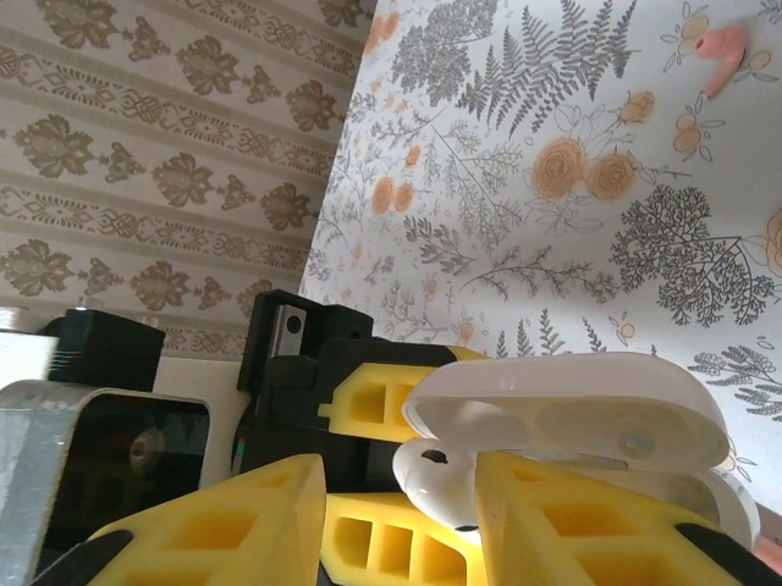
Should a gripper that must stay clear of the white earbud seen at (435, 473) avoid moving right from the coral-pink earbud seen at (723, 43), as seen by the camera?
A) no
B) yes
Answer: A
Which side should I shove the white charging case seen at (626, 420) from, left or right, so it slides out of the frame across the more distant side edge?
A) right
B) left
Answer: A
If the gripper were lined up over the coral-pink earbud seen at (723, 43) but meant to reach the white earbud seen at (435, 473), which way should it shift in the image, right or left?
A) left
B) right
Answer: A
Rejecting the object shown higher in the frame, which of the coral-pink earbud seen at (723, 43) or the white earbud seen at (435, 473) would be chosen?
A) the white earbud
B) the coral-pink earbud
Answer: A
